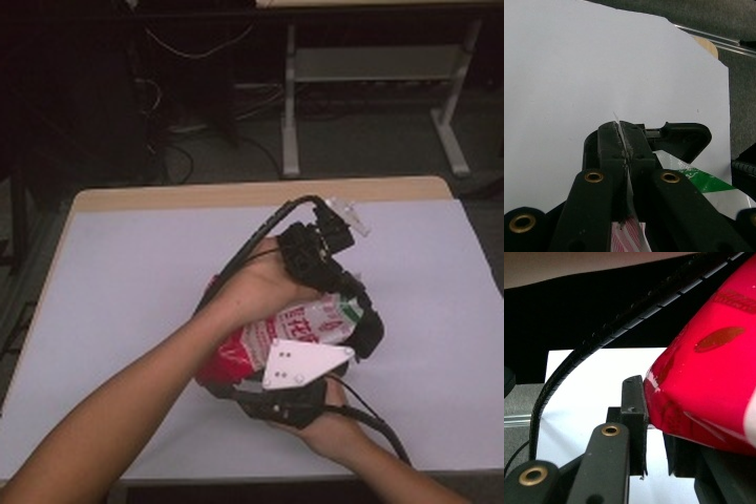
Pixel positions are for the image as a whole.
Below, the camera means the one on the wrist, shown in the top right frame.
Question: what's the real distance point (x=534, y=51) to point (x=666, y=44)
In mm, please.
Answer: Roughly 195 millimetres

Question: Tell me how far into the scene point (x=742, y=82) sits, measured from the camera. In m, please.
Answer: Roughly 1.275 metres

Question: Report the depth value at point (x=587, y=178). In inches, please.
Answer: Roughly 2.8 inches

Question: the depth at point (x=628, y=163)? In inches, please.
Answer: Roughly 3.4 inches

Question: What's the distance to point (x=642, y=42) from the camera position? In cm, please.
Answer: Roughly 34.8 centimetres

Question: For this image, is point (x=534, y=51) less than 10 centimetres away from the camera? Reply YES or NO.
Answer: NO

